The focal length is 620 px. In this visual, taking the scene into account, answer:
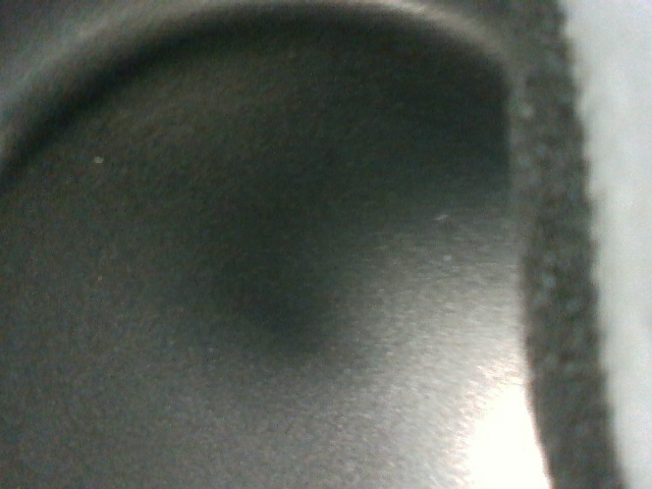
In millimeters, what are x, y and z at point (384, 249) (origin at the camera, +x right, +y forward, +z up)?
(14, 153, -1)

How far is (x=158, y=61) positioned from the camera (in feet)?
0.506

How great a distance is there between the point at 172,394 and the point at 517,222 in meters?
0.096

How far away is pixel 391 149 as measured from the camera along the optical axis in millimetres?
152

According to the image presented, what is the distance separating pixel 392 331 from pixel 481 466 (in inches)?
1.54

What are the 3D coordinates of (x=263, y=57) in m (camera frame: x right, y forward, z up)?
(-0.016, 0.153, 0.046)

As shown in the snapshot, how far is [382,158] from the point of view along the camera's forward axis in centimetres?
15.2

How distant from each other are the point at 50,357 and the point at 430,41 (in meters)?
0.122

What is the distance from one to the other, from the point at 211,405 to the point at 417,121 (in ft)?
0.286

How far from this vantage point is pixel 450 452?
153 millimetres

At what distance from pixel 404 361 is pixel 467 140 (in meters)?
0.056

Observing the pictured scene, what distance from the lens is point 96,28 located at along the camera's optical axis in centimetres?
15.0

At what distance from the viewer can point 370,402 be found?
154 millimetres

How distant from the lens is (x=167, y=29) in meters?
0.152

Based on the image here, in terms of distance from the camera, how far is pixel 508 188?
15.2 centimetres

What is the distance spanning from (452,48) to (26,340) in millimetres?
127

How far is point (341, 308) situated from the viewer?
15.4 centimetres

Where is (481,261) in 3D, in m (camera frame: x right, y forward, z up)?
(0.038, 0.152, -0.004)
